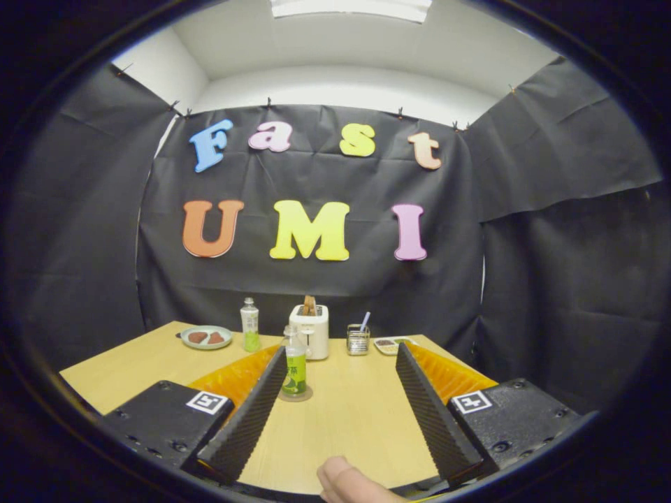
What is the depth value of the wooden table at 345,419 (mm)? Somewhere near 328 mm.
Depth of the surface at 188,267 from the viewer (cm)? About 86.6 cm from the camera.
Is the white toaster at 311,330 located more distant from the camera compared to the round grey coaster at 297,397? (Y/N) Y
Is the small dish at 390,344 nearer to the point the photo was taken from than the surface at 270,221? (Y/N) Y
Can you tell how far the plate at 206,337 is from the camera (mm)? Around 667 mm.
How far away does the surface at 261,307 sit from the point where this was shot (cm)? 89.4 cm or so.
